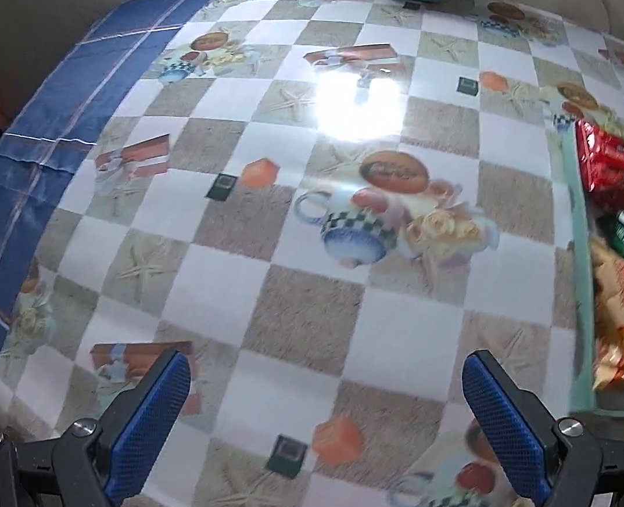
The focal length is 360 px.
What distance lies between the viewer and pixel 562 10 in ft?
1.092

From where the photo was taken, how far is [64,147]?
34.5 centimetres

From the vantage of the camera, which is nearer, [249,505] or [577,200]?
[249,505]

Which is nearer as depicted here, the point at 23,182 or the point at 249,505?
the point at 249,505

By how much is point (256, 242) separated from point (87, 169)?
0.225 m

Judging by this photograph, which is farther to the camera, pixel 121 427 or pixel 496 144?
pixel 496 144

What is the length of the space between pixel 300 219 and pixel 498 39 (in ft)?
1.087

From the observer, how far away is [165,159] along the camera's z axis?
303 mm

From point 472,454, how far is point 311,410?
0.344 feet

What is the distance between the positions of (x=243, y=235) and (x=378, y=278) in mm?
103

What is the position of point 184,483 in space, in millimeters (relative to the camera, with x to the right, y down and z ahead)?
(-85, 150, 188)

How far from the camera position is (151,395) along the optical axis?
0.282 feet

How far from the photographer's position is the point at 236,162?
0.949ft

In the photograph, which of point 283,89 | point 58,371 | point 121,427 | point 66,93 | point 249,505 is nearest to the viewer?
point 121,427

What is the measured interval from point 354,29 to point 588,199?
0.307 metres

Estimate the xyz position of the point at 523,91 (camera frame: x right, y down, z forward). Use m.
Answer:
(0.211, -0.164, 0.286)

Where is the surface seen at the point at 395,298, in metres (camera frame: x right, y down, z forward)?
(0.054, 0.029, 0.226)

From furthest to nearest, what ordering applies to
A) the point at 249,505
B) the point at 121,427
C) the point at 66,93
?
the point at 66,93 → the point at 249,505 → the point at 121,427

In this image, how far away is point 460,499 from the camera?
0.165 metres

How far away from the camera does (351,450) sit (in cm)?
19.0

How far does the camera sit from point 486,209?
243 mm

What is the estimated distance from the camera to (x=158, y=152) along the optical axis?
31.0cm

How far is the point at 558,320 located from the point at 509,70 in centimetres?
26.3
